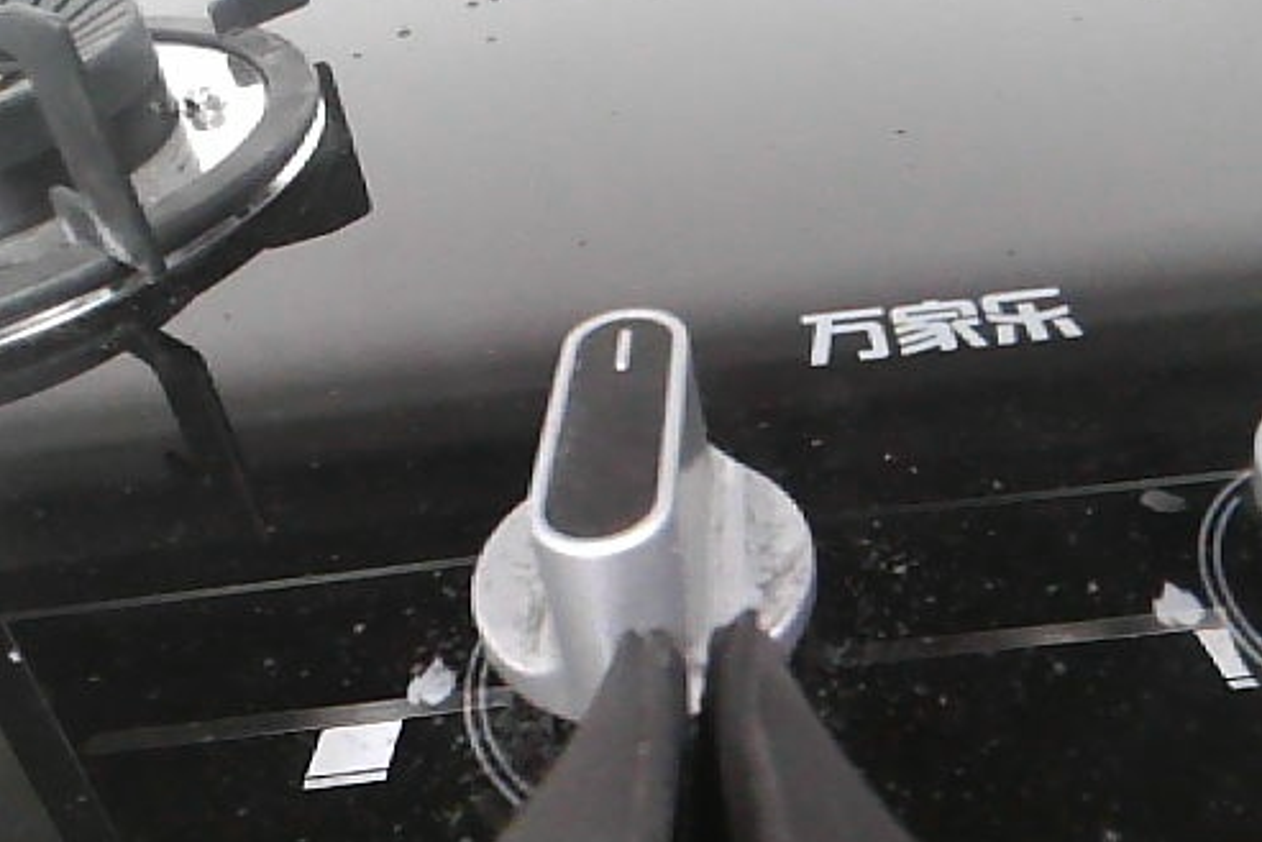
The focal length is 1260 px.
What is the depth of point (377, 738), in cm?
16.3
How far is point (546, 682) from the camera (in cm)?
14.4
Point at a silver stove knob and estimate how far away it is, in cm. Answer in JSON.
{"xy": [646, 533], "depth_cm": 13.0}
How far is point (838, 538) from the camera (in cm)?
18.5
